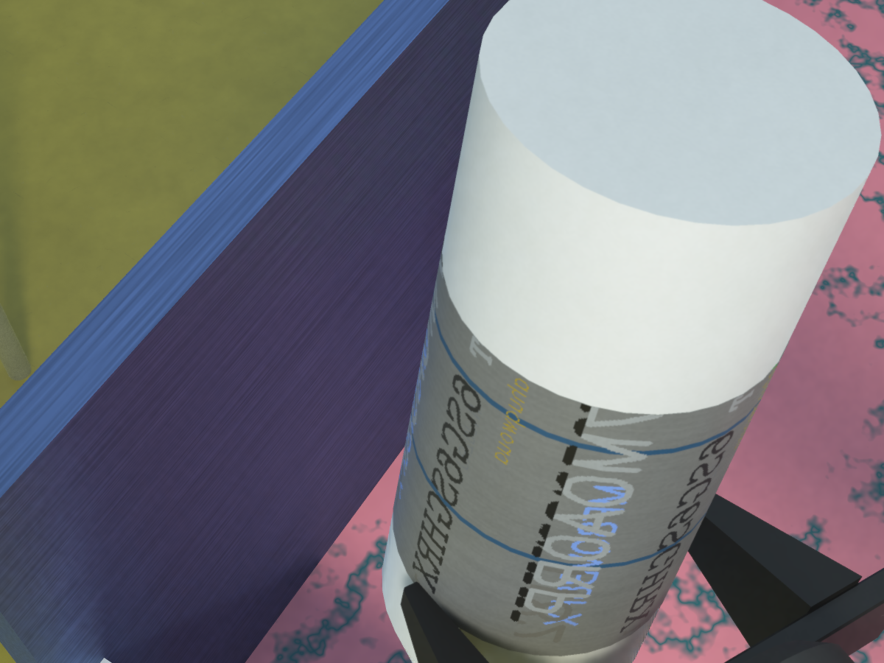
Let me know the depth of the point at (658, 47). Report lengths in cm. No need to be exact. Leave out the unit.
21

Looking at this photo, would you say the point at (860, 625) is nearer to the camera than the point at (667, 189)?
No

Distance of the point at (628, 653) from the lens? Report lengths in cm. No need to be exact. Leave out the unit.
28

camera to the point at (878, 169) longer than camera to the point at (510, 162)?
Yes

